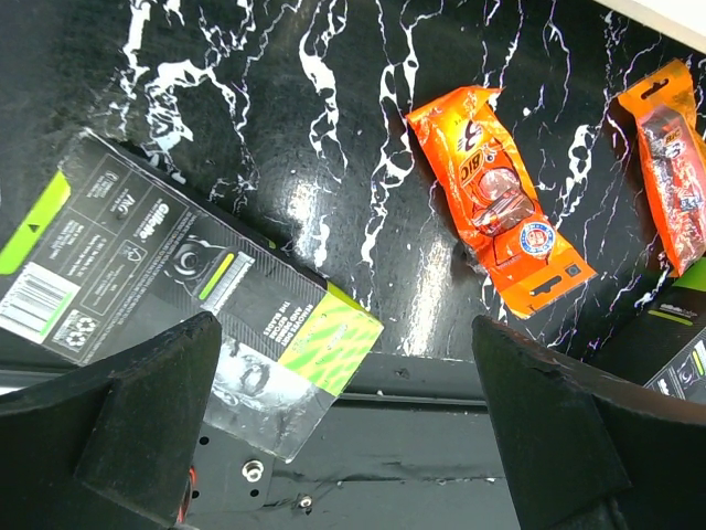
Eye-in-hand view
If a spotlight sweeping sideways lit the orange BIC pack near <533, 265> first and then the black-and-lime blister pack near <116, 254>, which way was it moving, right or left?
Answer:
left
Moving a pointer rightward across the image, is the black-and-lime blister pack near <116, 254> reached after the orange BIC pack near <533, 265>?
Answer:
no
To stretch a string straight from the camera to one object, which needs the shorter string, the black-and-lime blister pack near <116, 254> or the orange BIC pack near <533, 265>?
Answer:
the black-and-lime blister pack
